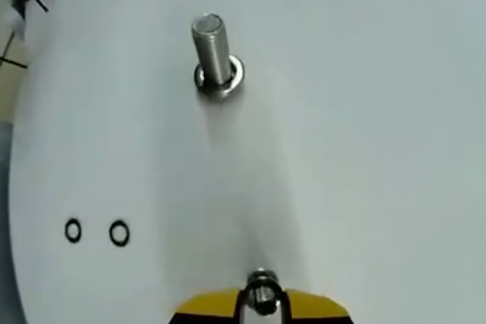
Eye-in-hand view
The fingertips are 0.035 m off the table.
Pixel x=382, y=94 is 0.000 m above the table.
